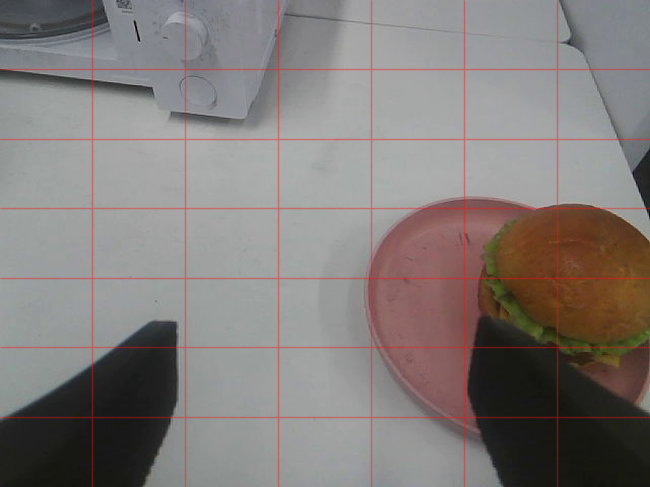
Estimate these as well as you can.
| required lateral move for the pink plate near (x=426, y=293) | right |
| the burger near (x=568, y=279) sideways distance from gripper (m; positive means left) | -0.155 |
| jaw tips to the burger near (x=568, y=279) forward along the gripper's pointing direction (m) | 0.181 |
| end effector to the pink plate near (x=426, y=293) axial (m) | 0.260 |
